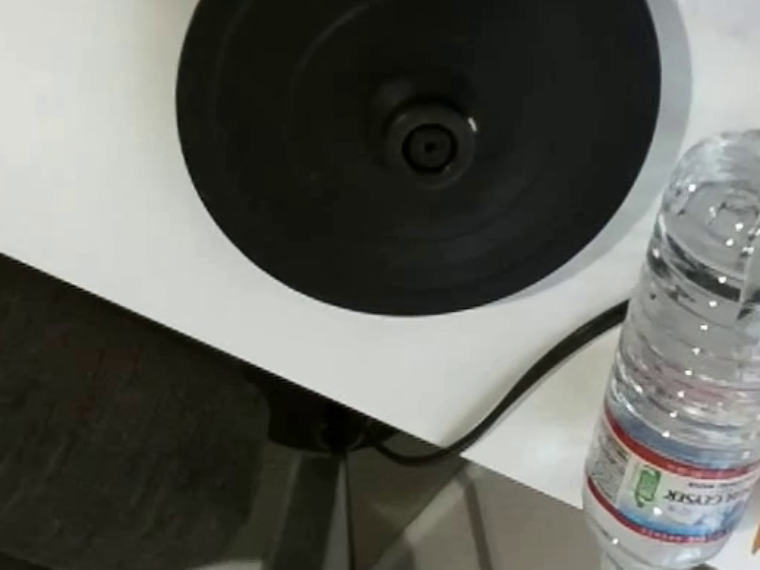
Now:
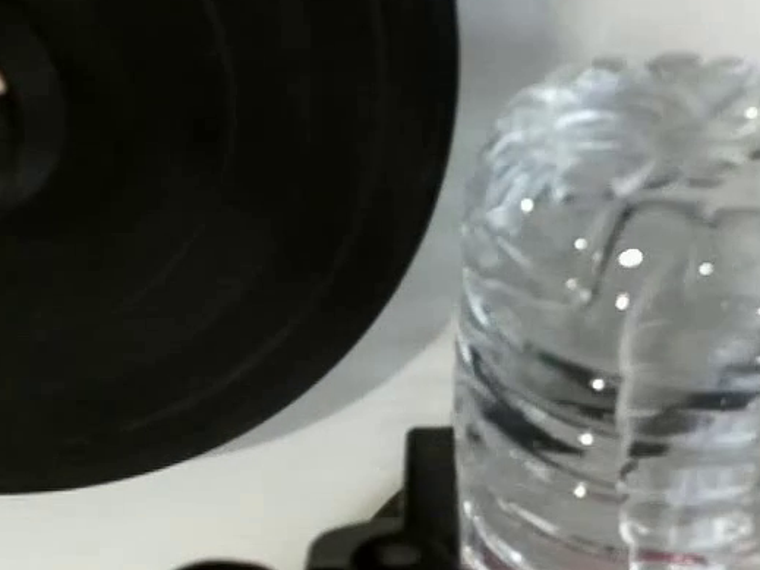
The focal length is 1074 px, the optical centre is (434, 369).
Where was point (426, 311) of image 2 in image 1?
[603, 241]
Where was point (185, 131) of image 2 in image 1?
[529, 148]
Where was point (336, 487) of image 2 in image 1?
[533, 332]
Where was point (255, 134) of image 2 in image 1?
[558, 152]
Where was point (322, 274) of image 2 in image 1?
[571, 219]
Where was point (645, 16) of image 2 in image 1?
[737, 108]
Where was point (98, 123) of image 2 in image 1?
[493, 142]
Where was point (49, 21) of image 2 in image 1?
[488, 98]
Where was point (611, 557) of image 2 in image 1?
[697, 363]
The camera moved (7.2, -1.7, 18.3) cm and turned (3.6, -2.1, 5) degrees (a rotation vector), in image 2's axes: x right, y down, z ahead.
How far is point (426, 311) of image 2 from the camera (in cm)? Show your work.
Same point in image 1: (603, 241)
Lens distortion: small
With the camera's turn undone = (603, 241) rotated by (-3.6, 2.1, -5) degrees = (634, 292)
Parallax in x = 634 − 426 = 208 px
Pixels from centre = 634 − 434 = 200 px
Depth = (focal length × move right − pixels from centre × move ahead) ÷ parallax = (1074 × 7.2 − 200 × 18.3) ÷ 208 = (7732.8 − 3660) ÷ 208 = 4072.8 ÷ 208 = 19.6 cm
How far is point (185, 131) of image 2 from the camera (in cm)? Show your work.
Same point in image 1: (529, 148)
Lens distortion: small
With the camera's turn undone = (529, 148) rotated by (-3.6, 2.1, -5) degrees = (551, 208)
Parallax in x = 551 − 185 = 366 px
Pixels from centre = 551 − 434 = 117 px
Depth = (focal length × move right − pixels from centre × move ahead) ÷ parallax = (1074 × 7.2 − 117 × 18.3) ÷ 366 = (7732.8 − 2141.1) ÷ 366 = 5591.7 ÷ 366 = 15.3 cm
